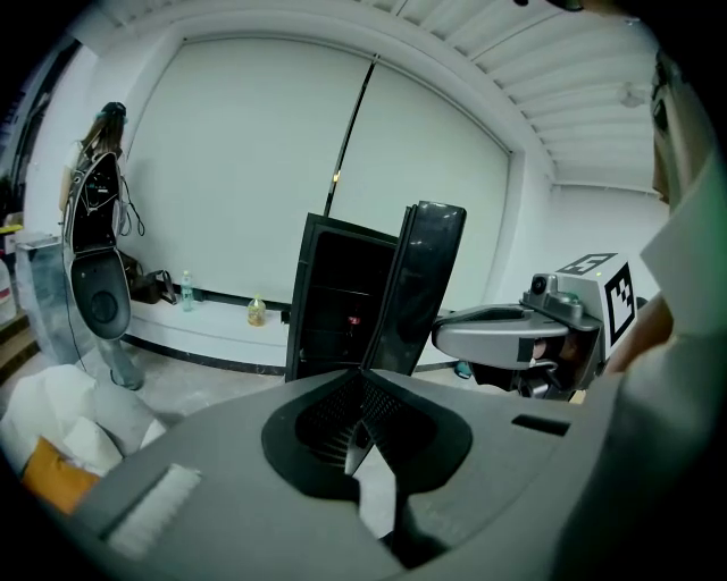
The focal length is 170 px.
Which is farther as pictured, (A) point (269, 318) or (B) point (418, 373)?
(B) point (418, 373)

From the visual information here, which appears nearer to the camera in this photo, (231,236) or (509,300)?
(231,236)

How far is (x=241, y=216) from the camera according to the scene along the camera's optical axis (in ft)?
2.895

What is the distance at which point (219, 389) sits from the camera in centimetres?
78.0

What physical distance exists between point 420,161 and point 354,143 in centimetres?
51.8

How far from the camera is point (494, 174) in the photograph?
1299 mm

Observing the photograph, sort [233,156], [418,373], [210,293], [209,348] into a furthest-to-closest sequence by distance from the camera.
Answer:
[418,373]
[210,293]
[209,348]
[233,156]

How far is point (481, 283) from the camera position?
1.582 meters

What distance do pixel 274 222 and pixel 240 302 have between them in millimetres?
625

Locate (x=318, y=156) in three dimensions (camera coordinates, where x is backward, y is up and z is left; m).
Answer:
(-0.907, 0.827, 0.265)

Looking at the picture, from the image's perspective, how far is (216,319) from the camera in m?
0.877

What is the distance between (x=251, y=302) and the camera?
93.1 centimetres

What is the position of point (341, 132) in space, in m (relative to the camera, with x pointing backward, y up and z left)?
(-0.889, 1.016, 0.128)

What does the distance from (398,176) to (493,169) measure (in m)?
1.177

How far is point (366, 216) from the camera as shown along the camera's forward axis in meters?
1.124

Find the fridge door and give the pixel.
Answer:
(423,284)

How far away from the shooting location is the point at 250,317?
36.24 inches

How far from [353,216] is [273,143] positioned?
0.705 metres
